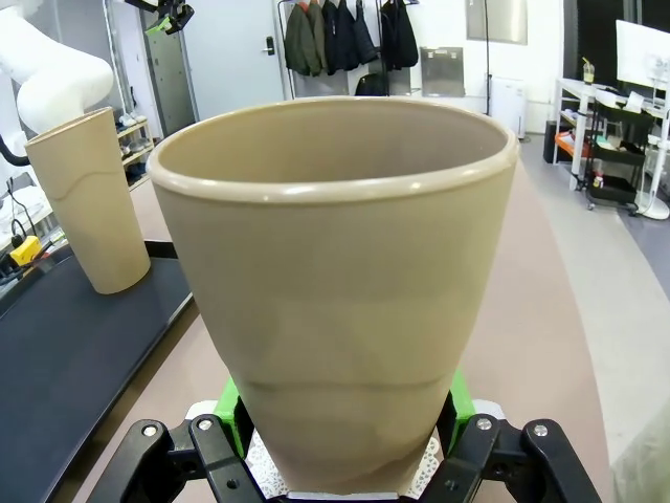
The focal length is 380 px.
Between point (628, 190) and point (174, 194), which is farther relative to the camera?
point (628, 190)

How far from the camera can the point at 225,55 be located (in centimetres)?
358.8

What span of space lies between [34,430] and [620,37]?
9.444ft

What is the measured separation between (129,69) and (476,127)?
507.2 centimetres

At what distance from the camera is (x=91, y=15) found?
2274mm

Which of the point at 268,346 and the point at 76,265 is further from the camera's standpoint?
the point at 76,265

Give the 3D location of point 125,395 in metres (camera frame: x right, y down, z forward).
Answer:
(-0.140, 0.086, 0.213)

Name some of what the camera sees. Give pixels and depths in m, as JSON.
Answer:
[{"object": "rack", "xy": [381, 47], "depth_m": 3.189}]

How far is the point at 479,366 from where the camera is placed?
0.212m

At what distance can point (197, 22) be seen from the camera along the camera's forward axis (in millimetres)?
3391

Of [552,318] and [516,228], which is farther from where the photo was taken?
[516,228]

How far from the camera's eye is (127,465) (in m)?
0.077

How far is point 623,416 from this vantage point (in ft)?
3.086

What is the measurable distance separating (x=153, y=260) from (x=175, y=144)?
0.307m

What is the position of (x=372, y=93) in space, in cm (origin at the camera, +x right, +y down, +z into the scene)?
(34.6, -165.3, 340.5)

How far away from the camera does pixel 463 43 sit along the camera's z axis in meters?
3.060

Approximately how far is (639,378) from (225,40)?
4.427 m

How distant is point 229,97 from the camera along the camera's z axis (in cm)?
388.1
